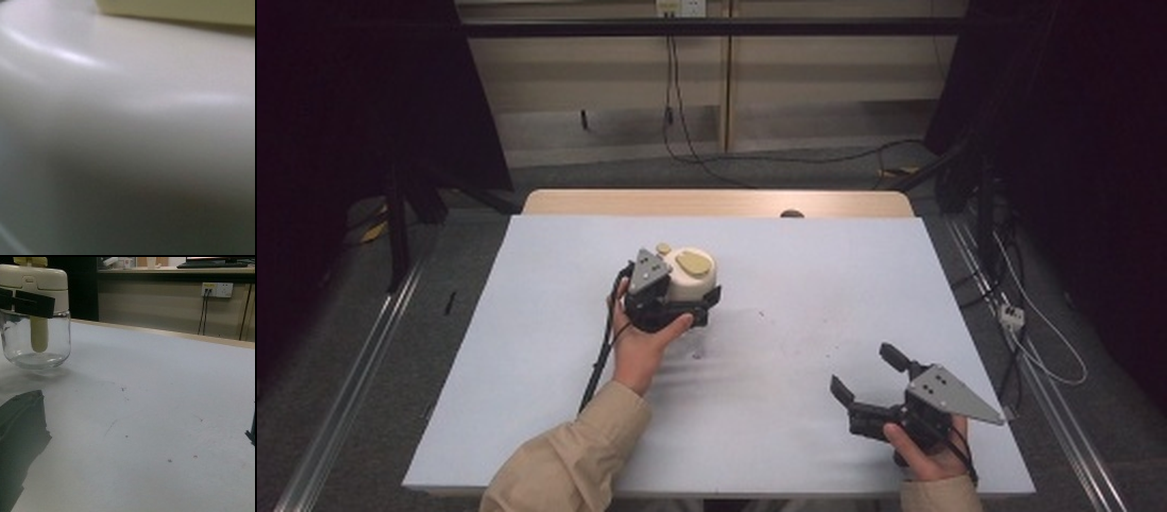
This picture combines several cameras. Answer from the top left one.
Q: Please tell me the depth of pixel column 169, row 223 as seen from the camera. Give it in inches. Tell me briefly.
A: I'd say 1.9 inches.
Q: Please tell me the depth of pixel column 243, row 60 as seen from the camera. Give it in inches. Tell me briefly.
A: I'd say 2.1 inches.
Q: Please tell me the depth of pixel column 186, row 134 as seen from the camera. Give it in inches. Tell me briefly.
A: I'd say 1.8 inches.
Q: Please tell me the depth of pixel column 248, row 62 as seen from the camera. Give it in inches. Tell me briefly.
A: I'd say 2.1 inches.
Q: Please tell me the depth of pixel column 57, row 215 as seen from the camera. Give it in inches. Tell me briefly.
A: I'd say 2.1 inches.
Q: Please tell me the depth of pixel column 241, row 143 as seen from the camera. Give it in inches. Tell me briefly.
A: I'd say 1.8 inches.
Q: Let me know the depth of pixel column 200, row 2. Give it in inches. Tell me briefly.
A: I'd estimate 2.4 inches.
Q: Compute the norm of the vector from pixel column 57, row 215 to pixel column 248, row 62. Give it in inches. Tell me briefly.
A: Somewhere around 1.6 inches.
